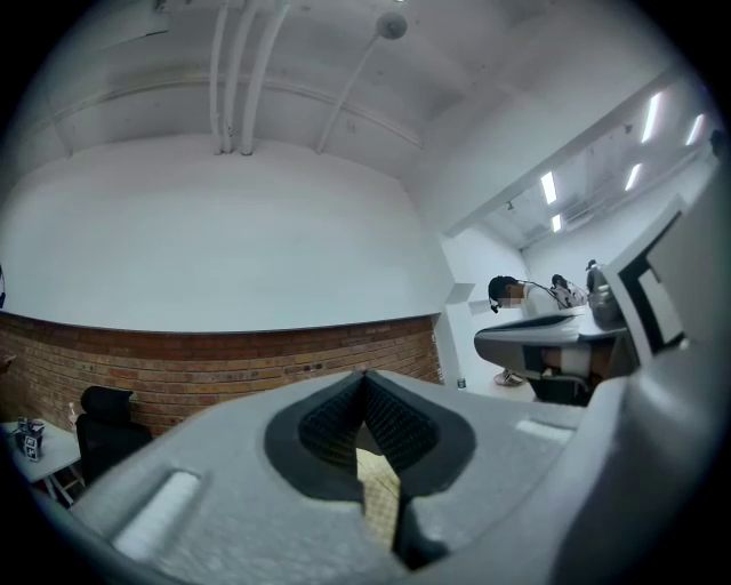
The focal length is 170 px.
> I'd like the distance from the camera to point 499,249. Use centimetres.
about 324 centimetres
> How far from the camera would you say point 393,242 is (centimetres)?
about 146 centimetres
> How far away does point 375,271 sit from the point where this was shot (centimetres)?
about 125 centimetres
> Report the depth value at point 420,176. Use centimetres.
about 170 centimetres
> Tell me the distance from the viewpoint to point 251,353. Use centimetres.
about 82 centimetres
> Tell me how far into the scene point 468,381 sits, measured from the camera. Use centimetres.
about 126 centimetres
